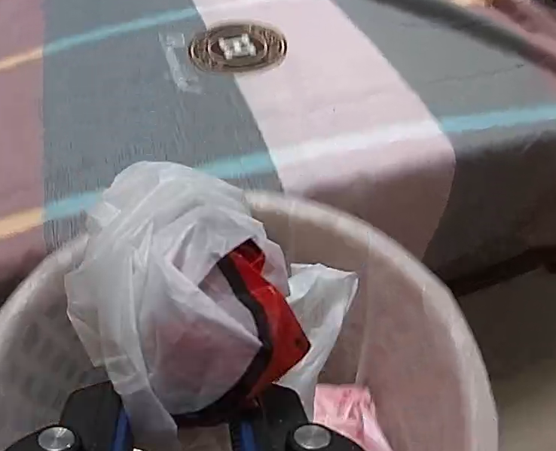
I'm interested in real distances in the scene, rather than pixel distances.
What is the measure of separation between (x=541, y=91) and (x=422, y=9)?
0.142m

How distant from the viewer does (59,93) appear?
0.345m

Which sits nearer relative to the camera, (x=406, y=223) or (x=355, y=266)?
(x=355, y=266)

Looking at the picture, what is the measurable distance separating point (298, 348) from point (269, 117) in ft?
0.822

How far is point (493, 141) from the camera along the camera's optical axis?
326 mm

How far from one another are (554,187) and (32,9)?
0.576m

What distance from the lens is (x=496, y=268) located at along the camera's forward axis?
69.2cm

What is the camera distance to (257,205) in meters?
0.272

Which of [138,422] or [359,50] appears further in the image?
[359,50]

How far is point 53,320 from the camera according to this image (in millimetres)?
248

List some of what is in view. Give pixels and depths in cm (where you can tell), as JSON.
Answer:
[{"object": "crumpled clear plastic bag", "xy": [161, 265]}, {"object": "white basket", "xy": [441, 333], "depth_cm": 23.5}]

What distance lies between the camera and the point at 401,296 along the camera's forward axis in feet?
0.843

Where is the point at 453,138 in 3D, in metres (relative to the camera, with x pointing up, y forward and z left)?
(0.063, 0.324, -0.133)

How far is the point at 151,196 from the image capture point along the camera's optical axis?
10.1cm

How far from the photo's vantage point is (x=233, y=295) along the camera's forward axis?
0.304ft

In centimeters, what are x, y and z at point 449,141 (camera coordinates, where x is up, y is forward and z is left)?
(6.0, 32.2, -12.8)

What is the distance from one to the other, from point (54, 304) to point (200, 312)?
0.658 ft
